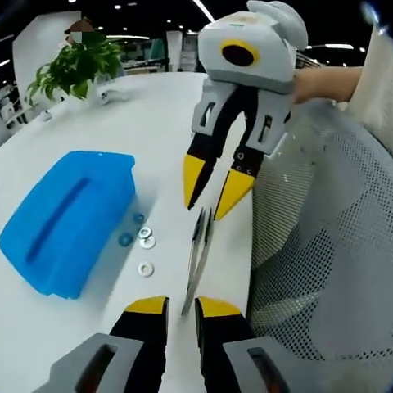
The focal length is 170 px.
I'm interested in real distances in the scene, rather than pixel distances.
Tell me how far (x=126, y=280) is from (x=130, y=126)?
350 millimetres

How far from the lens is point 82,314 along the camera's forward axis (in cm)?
10.8

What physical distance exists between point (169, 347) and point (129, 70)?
9.688 feet

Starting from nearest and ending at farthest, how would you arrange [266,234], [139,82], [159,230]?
[159,230] → [266,234] → [139,82]

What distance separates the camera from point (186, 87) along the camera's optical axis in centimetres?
71.5

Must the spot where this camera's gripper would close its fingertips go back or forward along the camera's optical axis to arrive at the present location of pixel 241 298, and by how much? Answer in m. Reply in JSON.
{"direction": "forward", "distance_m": 0.028}

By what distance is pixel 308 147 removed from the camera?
215 mm

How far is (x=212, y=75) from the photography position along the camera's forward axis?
12.7 centimetres

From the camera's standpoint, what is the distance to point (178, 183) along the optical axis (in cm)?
23.7

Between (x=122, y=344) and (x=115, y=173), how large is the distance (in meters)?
0.199

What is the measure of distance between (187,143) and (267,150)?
20.9 centimetres

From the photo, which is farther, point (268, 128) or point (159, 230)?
point (159, 230)

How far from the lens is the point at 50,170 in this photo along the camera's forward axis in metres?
0.167

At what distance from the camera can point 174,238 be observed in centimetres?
17.9

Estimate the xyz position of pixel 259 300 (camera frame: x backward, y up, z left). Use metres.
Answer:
(-0.160, -0.114, -0.074)

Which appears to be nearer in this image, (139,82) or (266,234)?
(266,234)

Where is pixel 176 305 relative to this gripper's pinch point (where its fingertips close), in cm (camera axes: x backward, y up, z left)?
(-2.0, -2.7, 1.2)

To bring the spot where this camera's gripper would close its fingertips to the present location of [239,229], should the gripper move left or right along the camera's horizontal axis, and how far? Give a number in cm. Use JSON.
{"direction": "right", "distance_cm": 5.4}

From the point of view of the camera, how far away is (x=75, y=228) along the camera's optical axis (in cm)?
17.0

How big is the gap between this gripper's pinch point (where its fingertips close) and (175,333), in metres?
0.048

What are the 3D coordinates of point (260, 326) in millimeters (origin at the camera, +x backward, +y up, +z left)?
(-134, -134, -71)

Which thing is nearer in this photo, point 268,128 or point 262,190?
point 268,128

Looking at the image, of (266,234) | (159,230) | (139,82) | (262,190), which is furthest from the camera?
(139,82)

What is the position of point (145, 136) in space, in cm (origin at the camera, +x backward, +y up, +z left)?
(-33.1, 12.7, 10.3)

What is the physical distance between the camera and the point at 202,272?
6.05 inches

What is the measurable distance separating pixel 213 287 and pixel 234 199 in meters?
0.084

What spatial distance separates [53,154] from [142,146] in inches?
9.11
